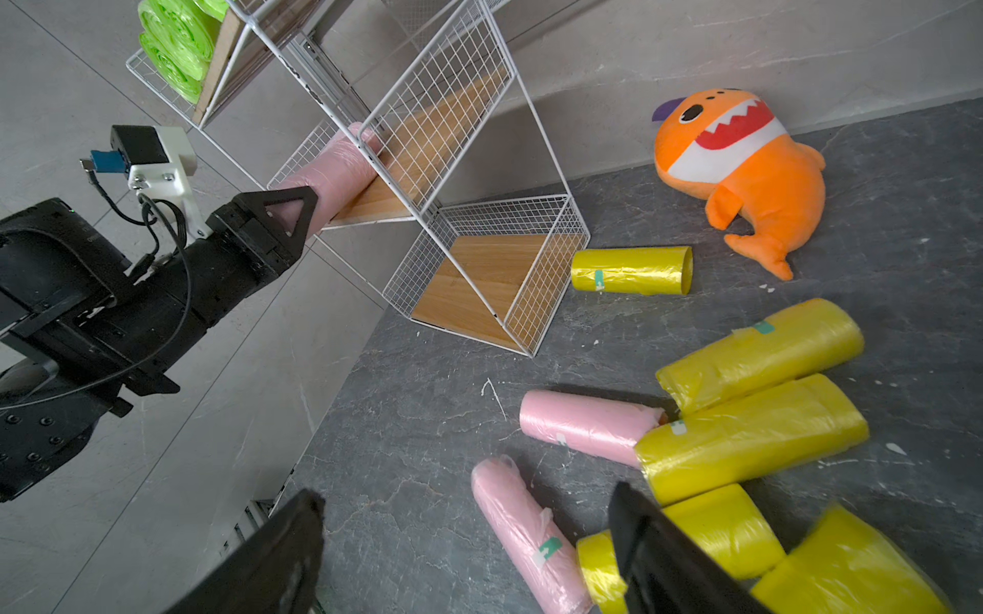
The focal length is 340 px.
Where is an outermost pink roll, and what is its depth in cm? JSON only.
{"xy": [540, 551], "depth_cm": 29.3}
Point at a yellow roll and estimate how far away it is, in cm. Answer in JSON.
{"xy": [810, 337], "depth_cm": 26.5}
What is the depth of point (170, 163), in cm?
26.8
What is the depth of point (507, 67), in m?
0.359
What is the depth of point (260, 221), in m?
0.289
